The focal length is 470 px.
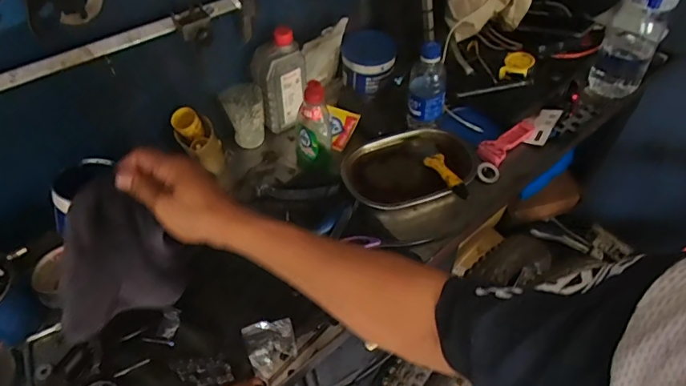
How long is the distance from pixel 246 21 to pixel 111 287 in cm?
44.0

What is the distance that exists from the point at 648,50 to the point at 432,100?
41.9 cm

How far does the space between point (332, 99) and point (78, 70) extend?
1.525 feet

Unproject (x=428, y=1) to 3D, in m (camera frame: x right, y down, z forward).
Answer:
(0.153, -0.344, 0.842)

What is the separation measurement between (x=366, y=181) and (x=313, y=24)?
0.292m

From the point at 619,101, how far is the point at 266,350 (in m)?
0.793

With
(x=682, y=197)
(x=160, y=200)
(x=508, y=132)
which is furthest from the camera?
(x=682, y=197)

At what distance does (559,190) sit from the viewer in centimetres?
117.4

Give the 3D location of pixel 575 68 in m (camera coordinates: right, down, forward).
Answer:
(0.437, -0.235, 0.886)

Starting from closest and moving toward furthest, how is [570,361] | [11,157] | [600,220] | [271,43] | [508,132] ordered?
[570,361]
[11,157]
[271,43]
[508,132]
[600,220]

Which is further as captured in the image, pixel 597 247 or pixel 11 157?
pixel 597 247

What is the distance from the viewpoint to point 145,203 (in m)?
0.473

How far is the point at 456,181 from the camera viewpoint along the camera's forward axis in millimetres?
732

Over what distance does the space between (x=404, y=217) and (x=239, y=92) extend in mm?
353

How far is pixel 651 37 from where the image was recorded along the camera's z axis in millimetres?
856

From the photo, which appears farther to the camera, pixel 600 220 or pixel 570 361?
pixel 600 220

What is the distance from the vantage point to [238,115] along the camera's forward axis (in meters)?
0.777

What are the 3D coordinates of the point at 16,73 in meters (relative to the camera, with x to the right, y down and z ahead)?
(-0.379, -0.139, 0.546)

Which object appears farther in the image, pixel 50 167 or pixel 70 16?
pixel 50 167

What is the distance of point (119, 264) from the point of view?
46.8 centimetres

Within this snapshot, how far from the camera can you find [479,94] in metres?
0.844

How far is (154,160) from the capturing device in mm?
481

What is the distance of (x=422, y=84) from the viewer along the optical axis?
80.2 cm
